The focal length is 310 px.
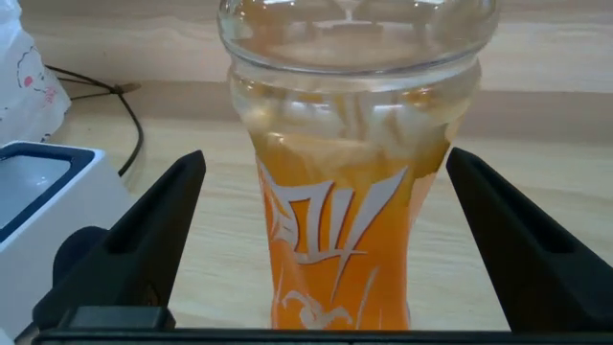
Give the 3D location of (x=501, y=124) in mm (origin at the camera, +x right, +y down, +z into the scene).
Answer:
(226, -58, 356)

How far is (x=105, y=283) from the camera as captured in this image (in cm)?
6.8

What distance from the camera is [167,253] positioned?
0.089 metres

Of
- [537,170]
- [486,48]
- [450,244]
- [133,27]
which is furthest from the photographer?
[133,27]

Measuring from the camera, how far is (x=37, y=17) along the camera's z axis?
0.536 m

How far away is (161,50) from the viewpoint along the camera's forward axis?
52.6 centimetres

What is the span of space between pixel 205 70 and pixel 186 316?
43.3 centimetres

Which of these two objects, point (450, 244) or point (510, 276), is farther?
point (450, 244)

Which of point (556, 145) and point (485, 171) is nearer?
point (485, 171)

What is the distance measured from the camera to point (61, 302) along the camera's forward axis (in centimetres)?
6.4

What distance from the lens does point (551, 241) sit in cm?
8.1

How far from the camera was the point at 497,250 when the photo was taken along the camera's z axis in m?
0.093

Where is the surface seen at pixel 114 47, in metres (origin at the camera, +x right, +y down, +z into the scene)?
(-0.324, -0.219, 0.536)

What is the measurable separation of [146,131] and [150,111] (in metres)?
0.065

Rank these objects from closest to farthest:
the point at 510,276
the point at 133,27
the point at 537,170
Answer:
the point at 510,276
the point at 537,170
the point at 133,27

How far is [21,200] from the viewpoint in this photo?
206mm

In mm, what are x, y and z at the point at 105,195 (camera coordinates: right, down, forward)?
(-146, 15, 231)

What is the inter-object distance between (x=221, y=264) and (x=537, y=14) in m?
0.436

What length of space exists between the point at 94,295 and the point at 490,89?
1.593ft

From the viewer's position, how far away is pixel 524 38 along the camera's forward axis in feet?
1.242

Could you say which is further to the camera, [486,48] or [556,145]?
[486,48]

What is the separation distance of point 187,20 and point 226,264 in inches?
16.30

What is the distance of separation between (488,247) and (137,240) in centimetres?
10.3
